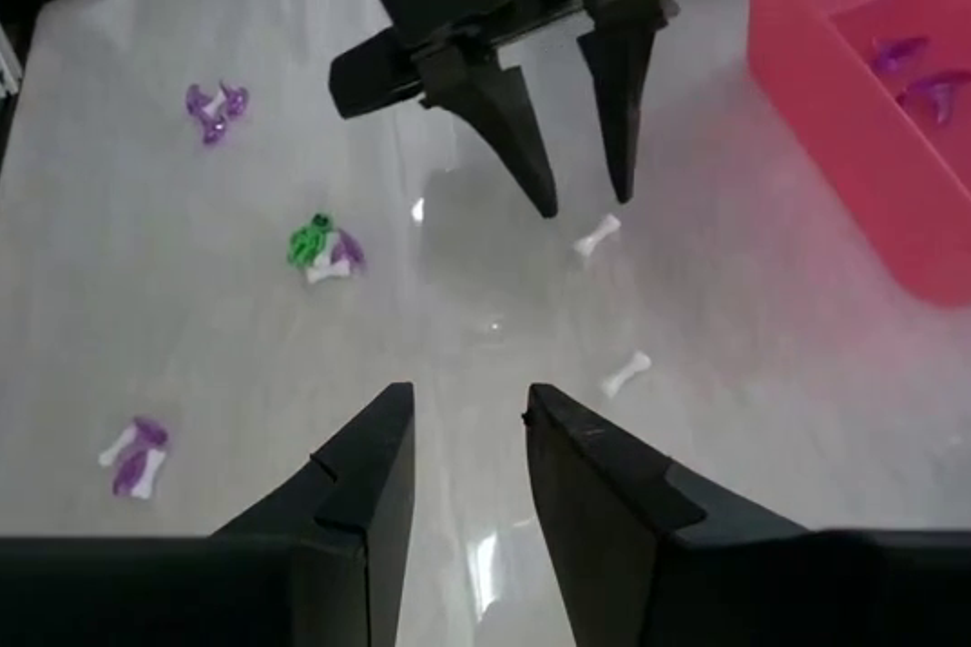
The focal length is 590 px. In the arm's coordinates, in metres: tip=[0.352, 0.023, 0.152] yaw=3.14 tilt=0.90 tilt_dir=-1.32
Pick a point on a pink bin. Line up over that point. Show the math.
Pink bin: at (921, 174)
Spot straight below the gripper: (568, 535)
Offset right in the picture ≈ 0.137 m
Offset up in the picture ≈ 0.104 m
Picture right, in the arm's axes = (cos(yaw), sin(yaw)) = (cos(3.14), sin(3.14)) = (-1.000, 0.002)
Picture up, in the arm's axes = (-sin(yaw), cos(yaw)) = (-0.002, -1.000)
Move = offset right * picture right + offset up * picture up = 0.137 * (-1.000, 0.002) + 0.104 * (-0.002, -1.000) = (-0.137, -0.104) m
Goal = tip + move = (0.352, 0.023) + (-0.137, -0.104) = (0.215, -0.081) m
Length of the move = sqrt((-0.137)^2 + (-0.104)^2) = 0.172 m
Lined up before the move (within 0.02 m)? 0.172 >= 0.02, so no
